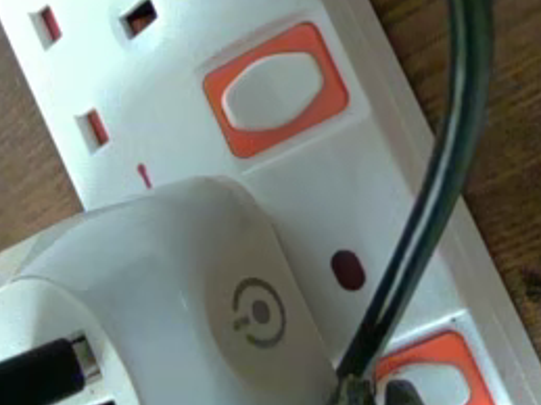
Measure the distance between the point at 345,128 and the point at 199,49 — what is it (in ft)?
0.097

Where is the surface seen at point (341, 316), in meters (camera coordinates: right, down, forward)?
(0.012, 0.018, 0.110)

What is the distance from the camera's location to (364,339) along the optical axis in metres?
0.100

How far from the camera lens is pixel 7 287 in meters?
0.105

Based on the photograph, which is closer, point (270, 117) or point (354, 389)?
point (354, 389)

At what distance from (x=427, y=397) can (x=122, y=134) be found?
7.2 centimetres

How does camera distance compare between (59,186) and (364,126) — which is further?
(59,186)

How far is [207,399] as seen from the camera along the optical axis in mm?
90

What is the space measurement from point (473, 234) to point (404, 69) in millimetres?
33

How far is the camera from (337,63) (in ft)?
0.349

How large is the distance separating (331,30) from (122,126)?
1.79 inches

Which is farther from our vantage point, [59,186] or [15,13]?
[59,186]

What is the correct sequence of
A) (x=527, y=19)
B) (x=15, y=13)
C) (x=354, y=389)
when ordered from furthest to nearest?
(x=15, y=13) > (x=527, y=19) > (x=354, y=389)

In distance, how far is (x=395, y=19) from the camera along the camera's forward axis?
12.1 cm

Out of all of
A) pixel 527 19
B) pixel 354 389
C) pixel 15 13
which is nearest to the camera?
pixel 354 389

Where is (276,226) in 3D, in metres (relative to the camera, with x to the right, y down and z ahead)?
(0.001, 0.004, 0.113)

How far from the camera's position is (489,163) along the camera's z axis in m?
0.117

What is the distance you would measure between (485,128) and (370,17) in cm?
2.8

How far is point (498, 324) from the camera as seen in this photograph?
0.354 feet

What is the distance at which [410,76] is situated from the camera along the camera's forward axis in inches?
4.78

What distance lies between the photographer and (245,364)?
93mm

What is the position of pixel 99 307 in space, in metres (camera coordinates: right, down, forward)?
(-0.021, 0.013, 0.093)

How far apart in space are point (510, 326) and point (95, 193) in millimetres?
82
